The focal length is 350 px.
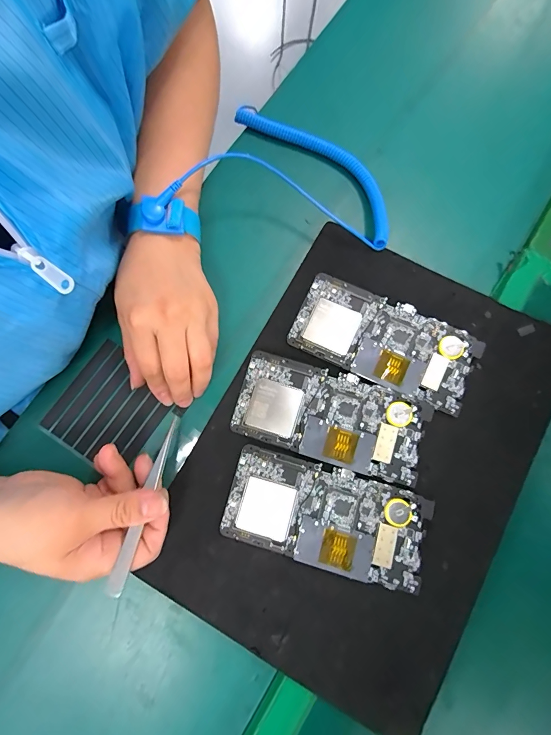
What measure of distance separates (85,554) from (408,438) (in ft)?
0.807

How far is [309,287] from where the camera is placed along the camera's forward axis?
0.319 metres

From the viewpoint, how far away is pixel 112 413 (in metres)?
0.307

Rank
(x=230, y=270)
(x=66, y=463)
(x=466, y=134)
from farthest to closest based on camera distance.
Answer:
(x=466, y=134) → (x=230, y=270) → (x=66, y=463)

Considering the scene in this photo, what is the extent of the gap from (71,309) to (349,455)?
9.02 inches

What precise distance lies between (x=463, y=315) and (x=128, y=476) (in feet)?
1.020

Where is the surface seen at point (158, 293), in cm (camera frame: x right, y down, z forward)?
(-8.5, -5.3, 25.3)

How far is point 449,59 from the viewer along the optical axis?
1.675 ft

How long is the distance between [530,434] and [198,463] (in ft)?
0.897

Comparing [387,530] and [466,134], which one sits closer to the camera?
[387,530]

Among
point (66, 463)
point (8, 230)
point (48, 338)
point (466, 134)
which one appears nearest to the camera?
point (8, 230)

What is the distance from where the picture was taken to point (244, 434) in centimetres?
29.3

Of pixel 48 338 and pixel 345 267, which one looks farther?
pixel 345 267

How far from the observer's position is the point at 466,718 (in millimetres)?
729

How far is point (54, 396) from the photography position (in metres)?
0.303

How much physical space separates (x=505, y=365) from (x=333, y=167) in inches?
9.77

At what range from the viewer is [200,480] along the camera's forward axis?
0.288 meters

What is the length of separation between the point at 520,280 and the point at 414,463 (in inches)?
7.97

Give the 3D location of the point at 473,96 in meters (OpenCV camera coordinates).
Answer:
(0.294, -0.402, 0.517)

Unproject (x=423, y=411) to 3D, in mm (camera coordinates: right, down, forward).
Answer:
(122, 36, 287)

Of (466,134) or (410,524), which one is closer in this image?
(410,524)

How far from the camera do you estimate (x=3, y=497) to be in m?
0.224

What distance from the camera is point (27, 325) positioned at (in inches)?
8.46
